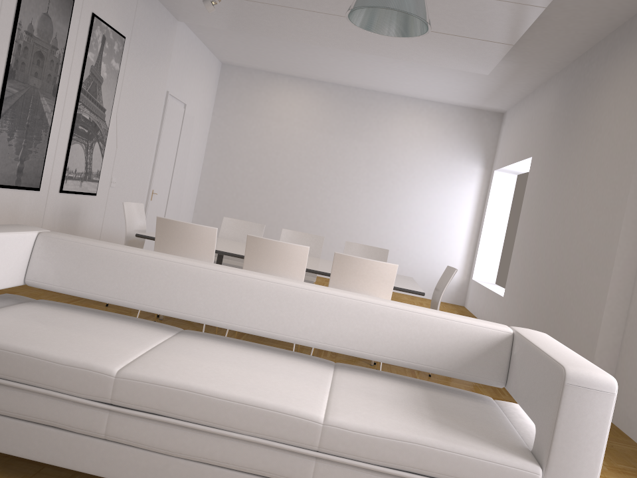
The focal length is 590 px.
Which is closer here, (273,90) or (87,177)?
(87,177)

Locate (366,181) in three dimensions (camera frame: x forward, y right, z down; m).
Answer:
(10.66, 0.88, -1.04)

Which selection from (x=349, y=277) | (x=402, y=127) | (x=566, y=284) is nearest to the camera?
(x=349, y=277)

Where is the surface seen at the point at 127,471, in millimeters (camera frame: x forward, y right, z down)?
(2105, -676, 824)

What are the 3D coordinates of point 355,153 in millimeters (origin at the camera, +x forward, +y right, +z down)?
(10657, 674, -1544)

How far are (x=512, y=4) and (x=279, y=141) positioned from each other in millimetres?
6086

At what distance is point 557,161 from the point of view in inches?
267

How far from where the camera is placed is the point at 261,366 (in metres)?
2.44

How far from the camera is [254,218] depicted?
10844mm

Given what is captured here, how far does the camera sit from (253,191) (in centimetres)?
1083

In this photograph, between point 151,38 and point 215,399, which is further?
point 151,38

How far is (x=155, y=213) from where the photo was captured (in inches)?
350

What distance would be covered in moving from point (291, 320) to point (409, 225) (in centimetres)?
818

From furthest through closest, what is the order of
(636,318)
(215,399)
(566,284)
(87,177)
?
(87,177), (566,284), (636,318), (215,399)

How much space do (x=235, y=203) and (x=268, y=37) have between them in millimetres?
3410

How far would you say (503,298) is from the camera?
803 cm

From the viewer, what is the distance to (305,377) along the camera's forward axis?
7.95 ft

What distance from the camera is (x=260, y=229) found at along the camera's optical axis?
21.0ft

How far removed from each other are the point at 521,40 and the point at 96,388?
19.9ft

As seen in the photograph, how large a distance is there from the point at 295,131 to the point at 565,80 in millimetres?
4983

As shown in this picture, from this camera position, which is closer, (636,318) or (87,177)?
(636,318)

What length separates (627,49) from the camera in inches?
211

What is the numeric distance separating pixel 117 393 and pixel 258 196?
29.0 ft
